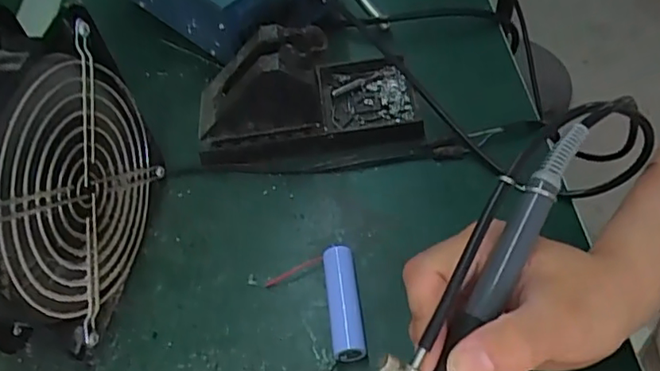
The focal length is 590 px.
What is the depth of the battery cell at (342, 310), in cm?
33.1
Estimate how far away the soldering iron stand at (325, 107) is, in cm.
38.9
